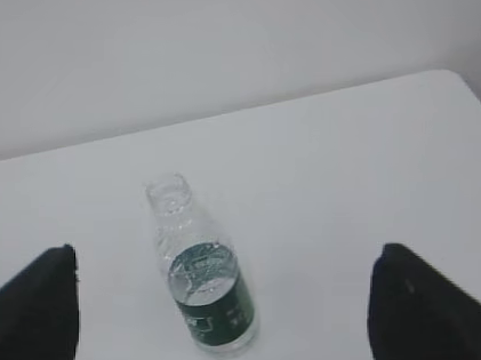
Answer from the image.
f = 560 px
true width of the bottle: 2.1 inches
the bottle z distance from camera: 16.1 inches
